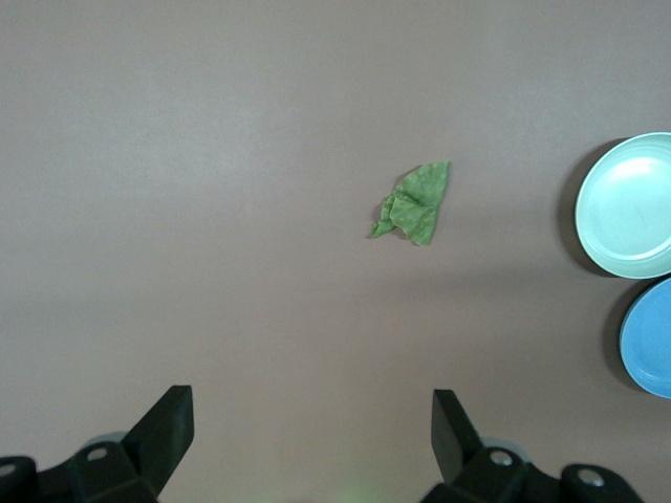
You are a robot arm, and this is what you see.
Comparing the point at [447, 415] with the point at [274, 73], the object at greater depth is the point at [274, 73].
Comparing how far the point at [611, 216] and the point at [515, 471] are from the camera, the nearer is the point at [515, 471].
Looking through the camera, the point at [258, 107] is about 54.5 centimetres away.
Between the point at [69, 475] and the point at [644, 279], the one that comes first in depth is the point at [69, 475].
